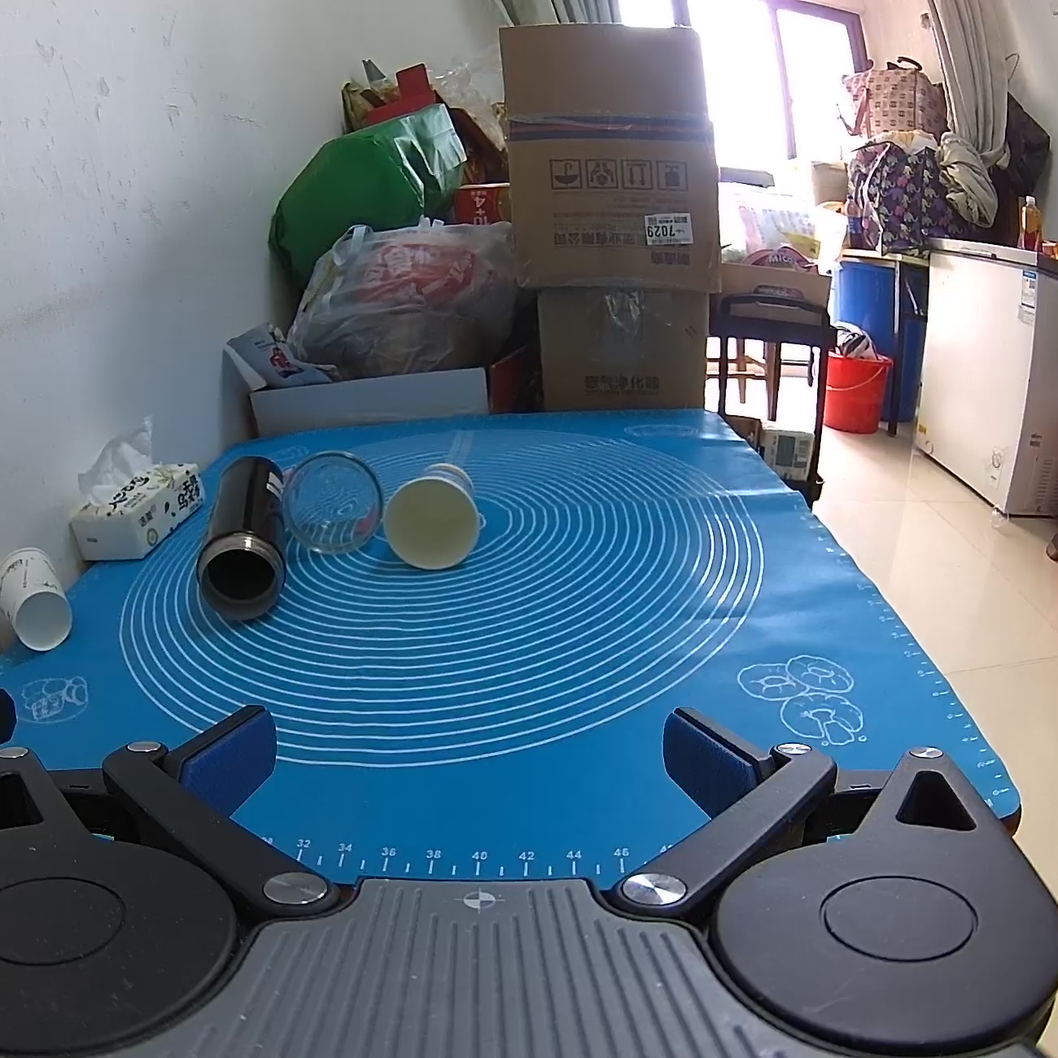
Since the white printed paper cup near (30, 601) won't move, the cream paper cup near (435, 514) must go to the left in the image to meet it.
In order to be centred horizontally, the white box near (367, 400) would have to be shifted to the right.
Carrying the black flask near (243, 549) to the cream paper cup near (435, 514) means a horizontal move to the right in the frame.
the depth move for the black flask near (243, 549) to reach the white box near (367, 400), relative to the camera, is farther
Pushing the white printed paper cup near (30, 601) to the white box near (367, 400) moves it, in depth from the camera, farther
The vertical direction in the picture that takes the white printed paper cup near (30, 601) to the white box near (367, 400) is up.
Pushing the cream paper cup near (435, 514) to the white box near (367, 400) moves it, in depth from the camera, farther
